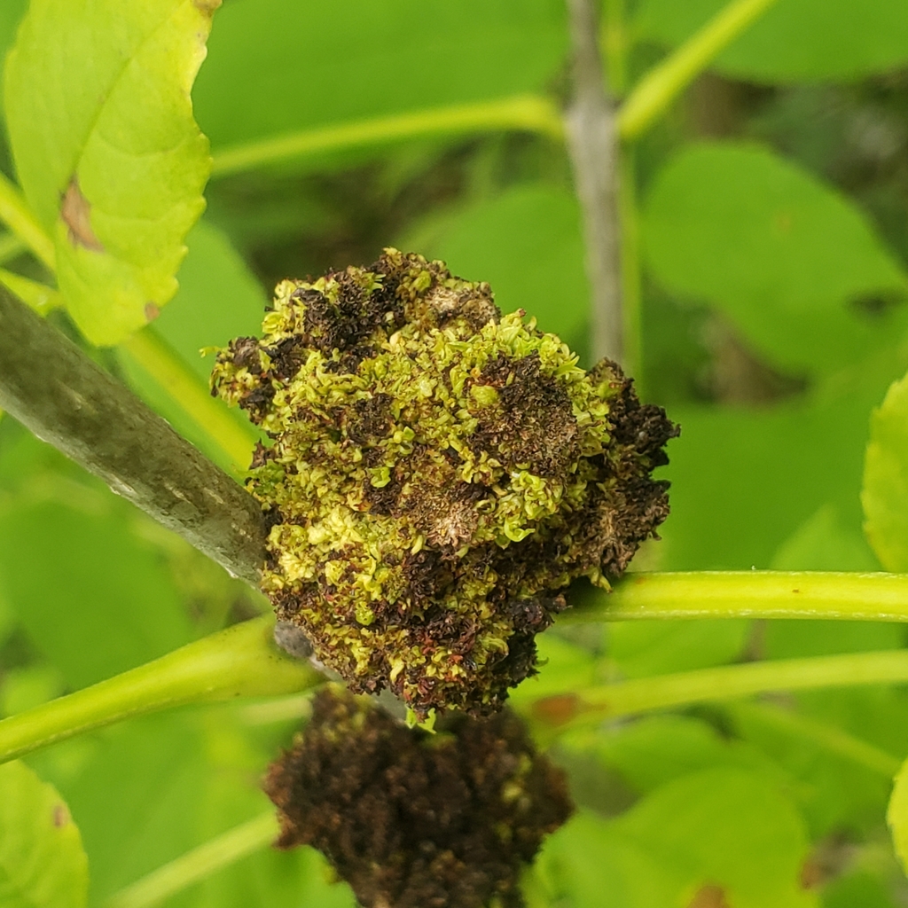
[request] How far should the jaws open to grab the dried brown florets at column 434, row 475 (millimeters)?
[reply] About 23 mm
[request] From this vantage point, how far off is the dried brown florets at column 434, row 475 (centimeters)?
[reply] About 7.6 cm
